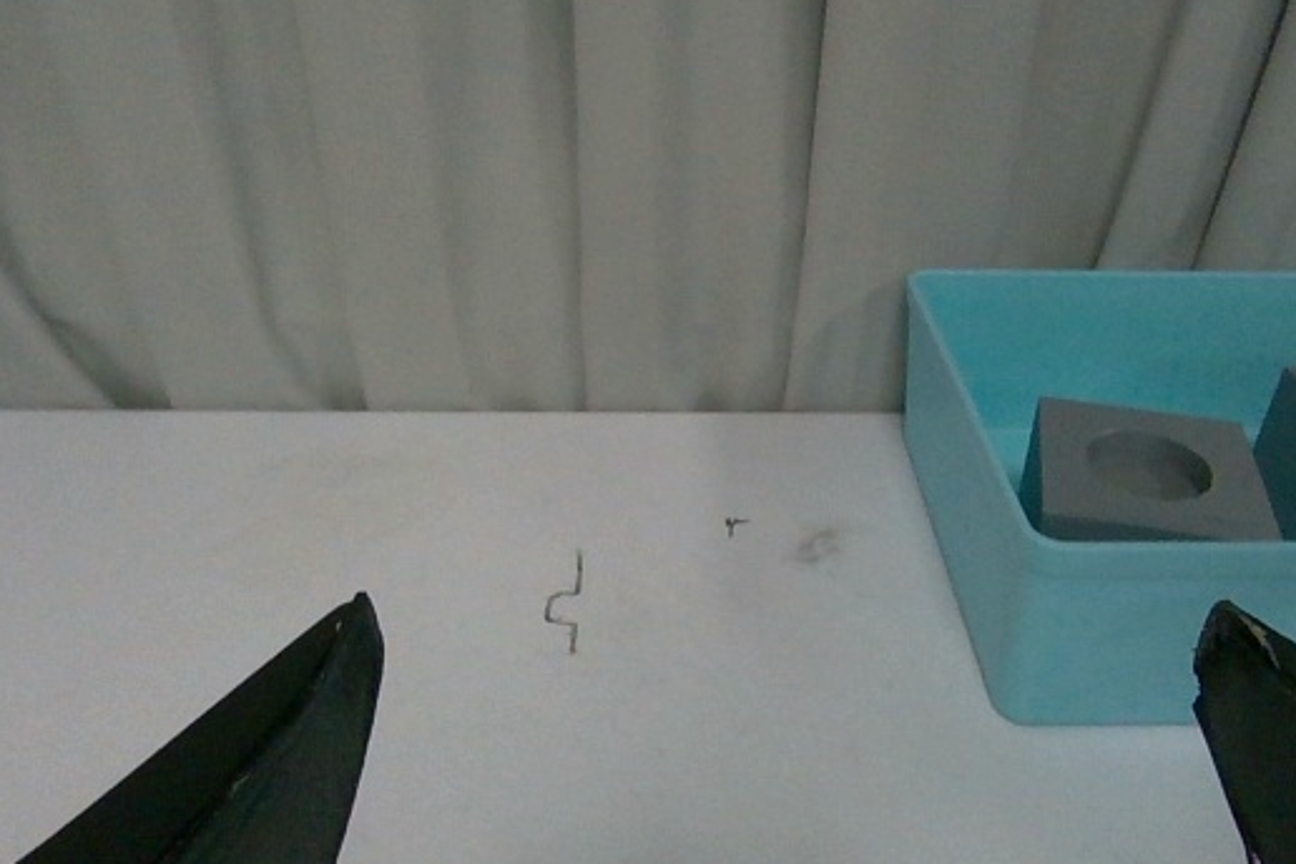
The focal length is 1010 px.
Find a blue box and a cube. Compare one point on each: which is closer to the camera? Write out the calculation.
Blue box: pixel (1083, 626), depth ≈ 37.6 cm
Cube: pixel (1111, 473), depth ≈ 43.7 cm
Depths: 37.6 < 43.7
Closer to the camera: blue box
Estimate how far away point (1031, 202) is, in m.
0.538
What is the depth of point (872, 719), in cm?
41.7
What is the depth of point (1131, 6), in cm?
48.0
